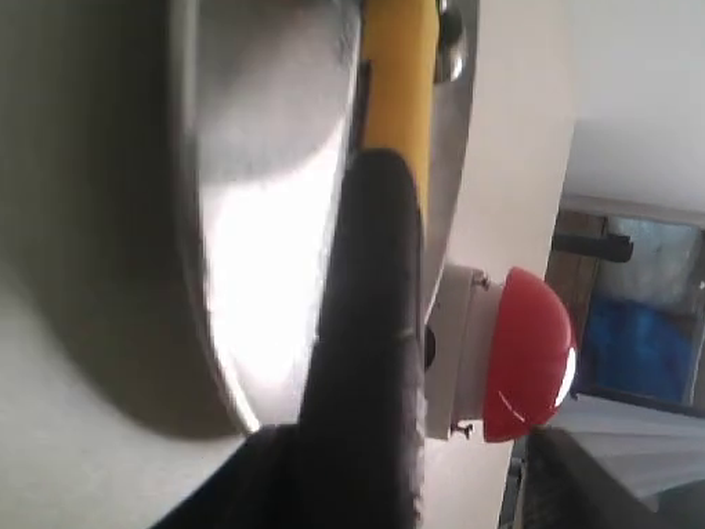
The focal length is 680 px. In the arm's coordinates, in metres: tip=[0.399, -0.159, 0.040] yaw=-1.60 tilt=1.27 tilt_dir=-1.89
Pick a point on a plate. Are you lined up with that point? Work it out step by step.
Plate: pixel (261, 200)
Spot straight below the gripper: (114, 395)
Gap right in the image ≈ 0.060 m
Gap up in the image ≈ 0.013 m
Image right, in the arm's axes = (cos(yaw), sin(yaw)) = (cos(-1.60), sin(-1.60)) = (-0.029, -1.000)
Image up, in the arm's axes = (-sin(yaw), cos(yaw)) = (1.000, -0.029)
Move = gap right × image right + gap up × image up = 0.060 × (-0.029, -1.000) + 0.013 × (1.000, -0.029) = (0.011, -0.060) m
Goal = tip + move = (0.399, -0.159) + (0.011, -0.060) = (0.410, -0.219) m
Distance to move = √(0.011² + (-0.060)²) = 0.061 m
Lined up (within 0.02 m)? 0.061 ≥ 0.02, so no
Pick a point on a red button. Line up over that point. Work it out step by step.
Red button: pixel (530, 357)
Spot straight below the gripper: (114, 395)
Gap right in the image ≈ 0.168 m
Gap up in the image ≈ -0.115 m (measured parallel to the ground, though from here the point appears above the landing spot)
Image right, in the arm's axes = (cos(yaw), sin(yaw)) = (cos(-1.60), sin(-1.60)) = (-0.029, -1.000)
Image up, in the arm's axes = (-sin(yaw), cos(yaw)) = (1.000, -0.029)
Move = gap right × image right + gap up × image up = 0.168 × (-0.029, -1.000) + (-0.115) × (1.000, -0.029) = (-0.120, -0.165) m
Goal = tip + move = (0.399, -0.159) + (-0.120, -0.165) = (0.279, -0.324) m
Distance to move = √((-0.120)² + (-0.165)²) = 0.204 m
Already lined up (within 0.02 m)? 0.204 ≥ 0.02, so no
